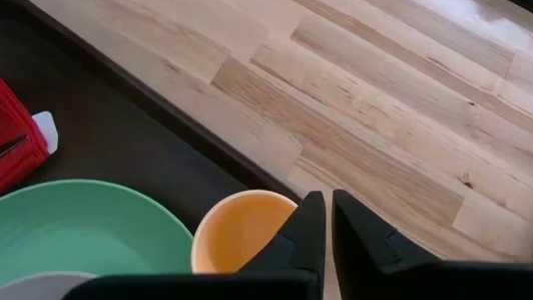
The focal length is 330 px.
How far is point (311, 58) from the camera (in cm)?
35.5
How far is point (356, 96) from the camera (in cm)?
34.9
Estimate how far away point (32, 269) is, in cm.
28.4
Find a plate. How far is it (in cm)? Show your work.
Position in the image: (84, 226)
Opposite edges: (67, 180), (80, 271)
Size in pixels = sqrt((80 - 67)^2 + (271 - 180)^2) = 92 px
Real size: about 8.1 cm
Depth = focal length * real size / size in pixels = 330 * 8.1 / 92 = 29.1 cm
